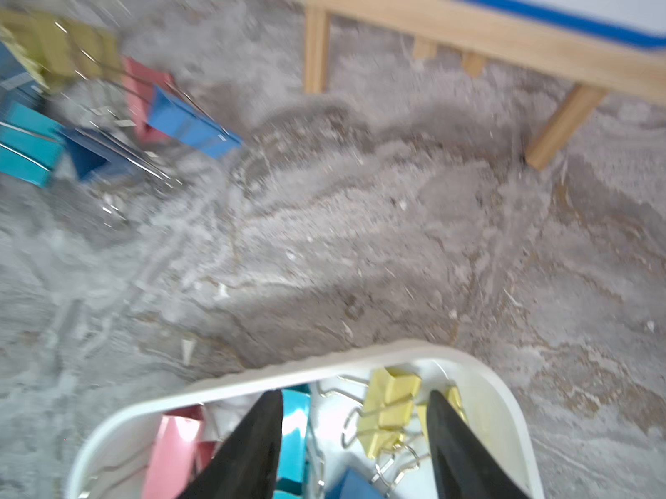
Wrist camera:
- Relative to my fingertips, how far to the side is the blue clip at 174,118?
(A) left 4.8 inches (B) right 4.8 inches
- A
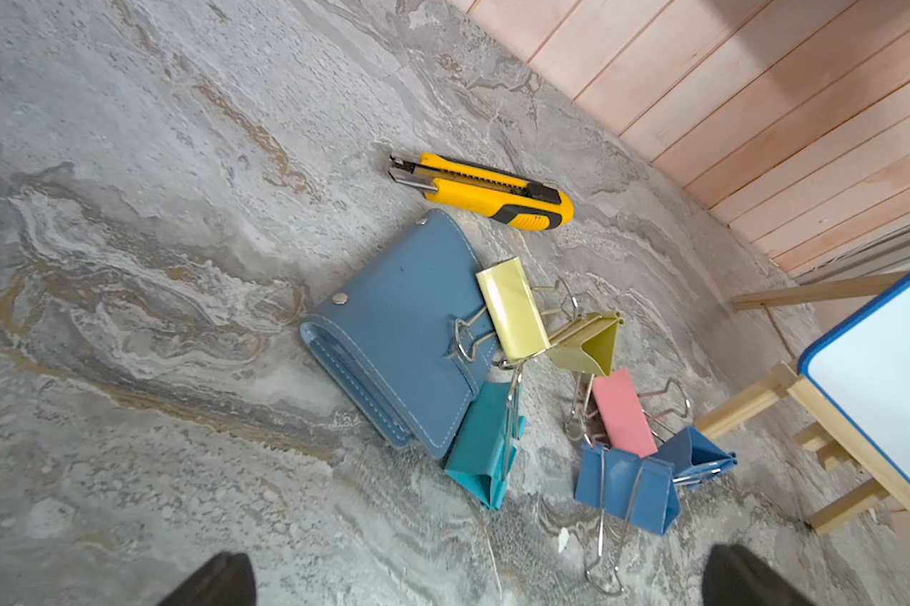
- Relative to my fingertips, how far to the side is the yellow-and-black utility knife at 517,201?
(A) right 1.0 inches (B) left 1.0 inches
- A
